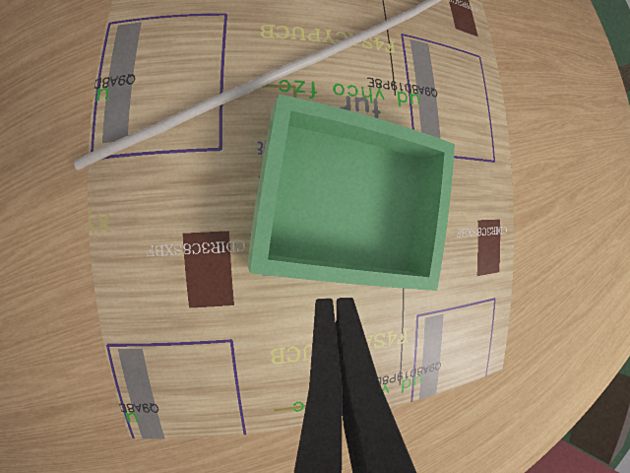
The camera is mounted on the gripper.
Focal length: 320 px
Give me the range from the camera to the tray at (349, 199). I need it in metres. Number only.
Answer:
0.187
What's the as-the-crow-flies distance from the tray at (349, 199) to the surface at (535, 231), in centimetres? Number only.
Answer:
18.4
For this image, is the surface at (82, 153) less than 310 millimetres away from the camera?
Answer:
yep
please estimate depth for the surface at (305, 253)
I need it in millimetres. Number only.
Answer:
181
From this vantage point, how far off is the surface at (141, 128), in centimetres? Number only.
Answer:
15.6
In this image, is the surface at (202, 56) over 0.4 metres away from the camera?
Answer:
nope
